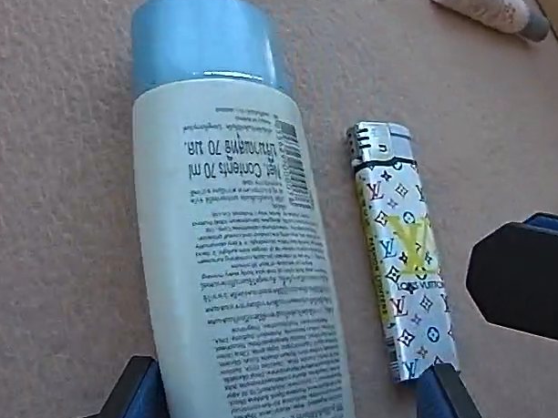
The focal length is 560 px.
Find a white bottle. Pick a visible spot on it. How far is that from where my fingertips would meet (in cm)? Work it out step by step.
Where the fingertips would meet: pixel (293, 368), depth ≈ 13.1 cm
White bottle: pixel (242, 276), depth ≈ 11.5 cm
Ahead = object depth - fingertip depth = 11.5 - 13.1 = -1.6 cm
Right of the fingertips ≈ -1.1 cm
Down from the fingertips ≈ -2.4 cm
Distance = √(ahead² + right² + down²) = √((-1.6)² + (-1.1)² + (-2.4)²) = 3.1 cm
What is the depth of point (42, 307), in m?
0.119
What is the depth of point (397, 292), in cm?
15.5
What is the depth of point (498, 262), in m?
0.098
